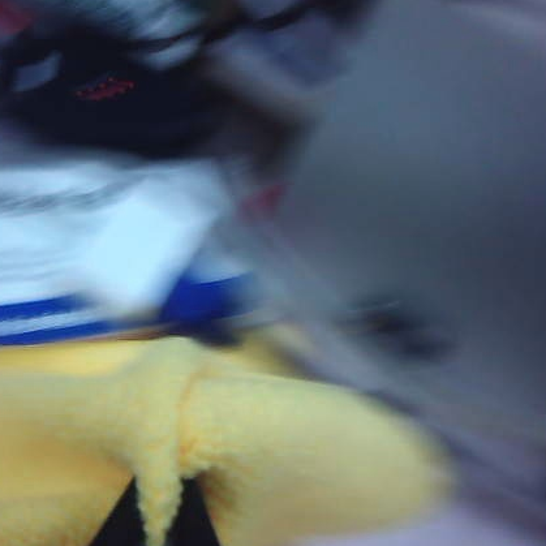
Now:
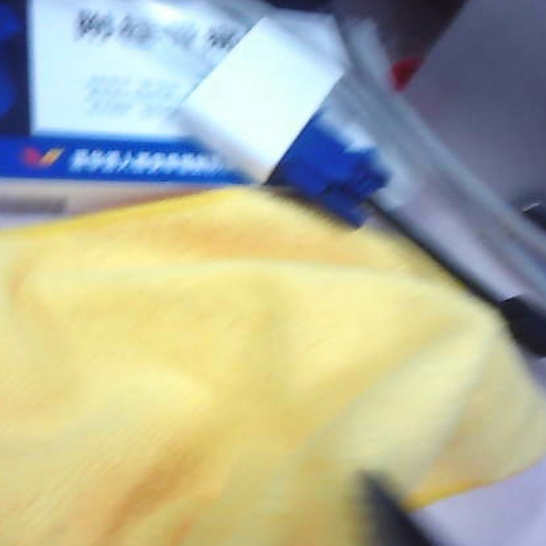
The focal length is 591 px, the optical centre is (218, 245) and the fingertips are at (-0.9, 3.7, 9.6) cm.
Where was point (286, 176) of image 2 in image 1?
[172, 312]
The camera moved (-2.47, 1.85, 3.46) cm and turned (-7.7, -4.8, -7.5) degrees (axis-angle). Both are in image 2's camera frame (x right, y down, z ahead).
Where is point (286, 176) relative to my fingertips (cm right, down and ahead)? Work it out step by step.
Match in image 1: (172, 312)
Lens distortion: small
Without the rotation = (172, 312) rotated by (7.7, 4.8, 7.5) degrees = (219, 229)
Disparity in x = 219 − 286 = -67 px
Pixels from centre = 219 − 218 = 1 px
Depth = (focal length × move right − pixels from centre × move ahead) / disparity = (591 × (-2.47) − 1 × 3.46) / (-67) = (-1459.77 − 3.46) / (-67) = -1463.23 / (-67) = 21.8 cm
Right of the camera = (x − centre x) × depth / focal length = (286 − 218) × 21.8 / 591 = 2.5 cm
Down from the camera = (y − centre y) × depth / focal length = (176 − 245) × 21.8 / 591 = -2.5 cm
From the fingertips = (right, down, depth) − fingertips = (2.5, -2.5, 21.8) − (-0.9, 3.7, 9.6) = (3.4, -6.2, 12.2) cm
Would the fingertips close on that exact spot? no
